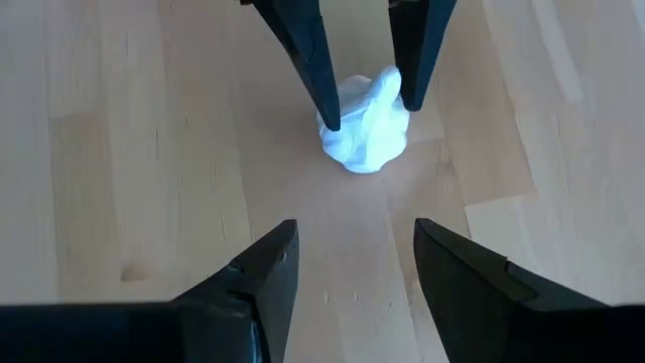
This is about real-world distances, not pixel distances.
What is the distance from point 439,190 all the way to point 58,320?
0.207 metres

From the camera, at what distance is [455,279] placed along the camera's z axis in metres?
0.078

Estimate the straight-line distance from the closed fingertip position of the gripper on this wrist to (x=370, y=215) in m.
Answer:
0.108

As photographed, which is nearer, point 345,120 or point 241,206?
point 345,120

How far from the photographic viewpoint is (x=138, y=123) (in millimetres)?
240

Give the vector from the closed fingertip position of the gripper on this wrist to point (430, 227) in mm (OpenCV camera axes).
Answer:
(22, -4, -12)

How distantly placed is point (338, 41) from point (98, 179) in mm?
200

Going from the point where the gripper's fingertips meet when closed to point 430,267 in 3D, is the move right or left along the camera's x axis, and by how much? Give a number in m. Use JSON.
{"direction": "right", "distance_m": 0.020}

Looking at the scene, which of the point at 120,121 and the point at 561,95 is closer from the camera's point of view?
the point at 561,95

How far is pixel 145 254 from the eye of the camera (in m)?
0.224

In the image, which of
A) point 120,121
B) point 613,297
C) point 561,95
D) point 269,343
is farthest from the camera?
point 120,121

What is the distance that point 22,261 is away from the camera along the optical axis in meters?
0.231

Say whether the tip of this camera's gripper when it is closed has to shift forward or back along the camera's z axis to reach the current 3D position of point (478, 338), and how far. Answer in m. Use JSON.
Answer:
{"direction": "back", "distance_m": 0.039}

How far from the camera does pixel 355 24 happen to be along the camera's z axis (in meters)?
0.236

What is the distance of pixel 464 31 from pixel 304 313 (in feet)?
0.719

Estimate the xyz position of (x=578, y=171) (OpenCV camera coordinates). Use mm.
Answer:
(164, -5, 206)

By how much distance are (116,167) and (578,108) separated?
32.0cm

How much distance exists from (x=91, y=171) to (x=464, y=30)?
0.285 metres

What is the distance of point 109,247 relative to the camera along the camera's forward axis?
0.227 m

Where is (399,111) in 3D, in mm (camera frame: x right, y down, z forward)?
(42, -37, 175)

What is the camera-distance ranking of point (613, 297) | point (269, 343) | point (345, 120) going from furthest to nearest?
point (613, 297), point (345, 120), point (269, 343)

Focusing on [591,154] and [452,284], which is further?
[591,154]

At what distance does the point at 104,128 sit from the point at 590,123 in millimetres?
337

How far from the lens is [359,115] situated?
16.9 centimetres

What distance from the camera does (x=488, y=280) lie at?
6.6 cm

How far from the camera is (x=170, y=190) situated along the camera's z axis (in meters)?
0.230

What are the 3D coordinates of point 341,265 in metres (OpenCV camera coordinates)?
(0.013, 0.055, 0.211)
